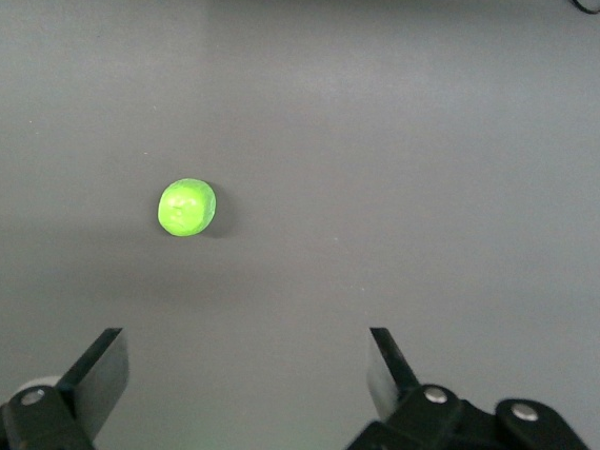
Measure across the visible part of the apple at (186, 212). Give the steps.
Actual span ≈ 7.7 cm
Endpoints: (186, 178), (186, 236)
Apparent span = 236 - 178 = 58 px
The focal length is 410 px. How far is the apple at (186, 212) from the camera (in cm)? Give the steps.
Depth = focal length * actual span / apparent span = 410 * 7.7 / 58 = 54.4 cm
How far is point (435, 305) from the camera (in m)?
0.599
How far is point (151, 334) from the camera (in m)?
0.616
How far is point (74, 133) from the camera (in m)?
0.561
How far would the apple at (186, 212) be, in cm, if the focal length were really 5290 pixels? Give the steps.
Depth = focal length * actual span / apparent span = 5290 * 7.7 / 58 = 702.3 cm
